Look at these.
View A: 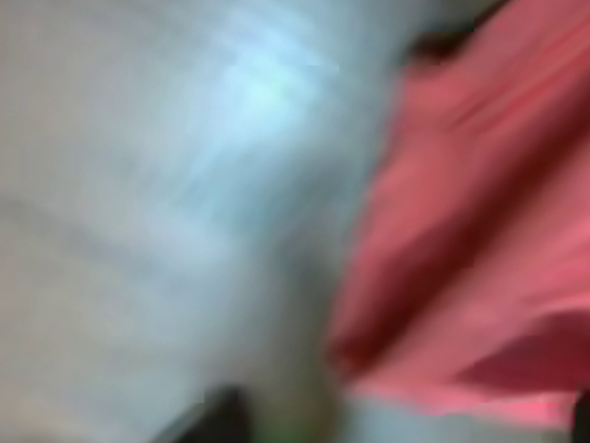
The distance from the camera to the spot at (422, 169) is 18.2 centimetres.
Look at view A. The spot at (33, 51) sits 18.7 centimetres from the camera.
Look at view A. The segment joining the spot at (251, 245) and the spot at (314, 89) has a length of 5.5 centimetres.
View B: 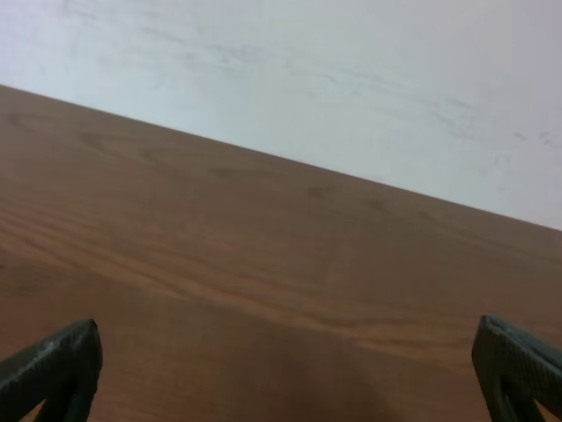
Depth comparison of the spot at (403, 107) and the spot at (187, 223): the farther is the spot at (403, 107).
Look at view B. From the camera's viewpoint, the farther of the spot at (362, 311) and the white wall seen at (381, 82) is the white wall seen at (381, 82).
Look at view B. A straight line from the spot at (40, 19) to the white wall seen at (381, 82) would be 51.6 centimetres long.
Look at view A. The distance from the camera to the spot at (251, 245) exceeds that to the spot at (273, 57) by 3.4 centimetres.
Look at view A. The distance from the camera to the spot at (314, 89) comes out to 17.9 centimetres.
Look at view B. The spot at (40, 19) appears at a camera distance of 56.4 centimetres.
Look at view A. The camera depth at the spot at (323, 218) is 20.1 centimetres.
